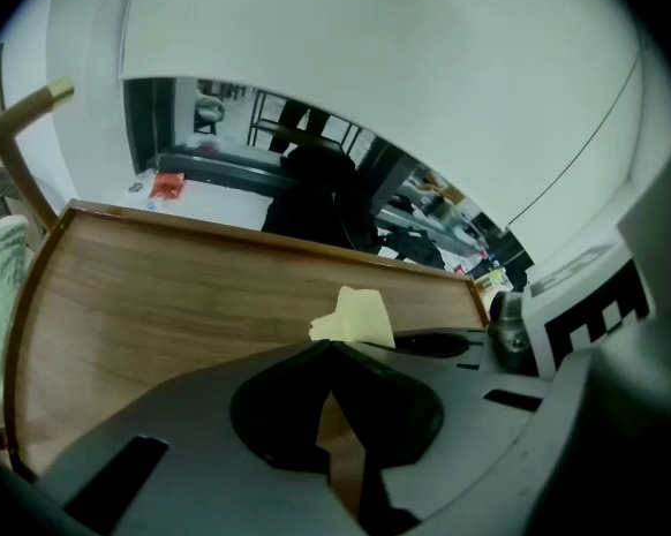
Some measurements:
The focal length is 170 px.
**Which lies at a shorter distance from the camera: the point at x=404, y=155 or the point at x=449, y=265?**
the point at x=404, y=155

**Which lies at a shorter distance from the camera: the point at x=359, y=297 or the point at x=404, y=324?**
the point at x=359, y=297

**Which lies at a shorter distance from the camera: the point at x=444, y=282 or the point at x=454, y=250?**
the point at x=444, y=282

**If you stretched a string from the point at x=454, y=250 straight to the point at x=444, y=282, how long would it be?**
1114 mm

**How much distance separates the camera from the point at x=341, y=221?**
565 mm

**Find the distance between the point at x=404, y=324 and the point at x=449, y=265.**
991 mm

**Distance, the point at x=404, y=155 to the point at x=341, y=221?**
302 mm

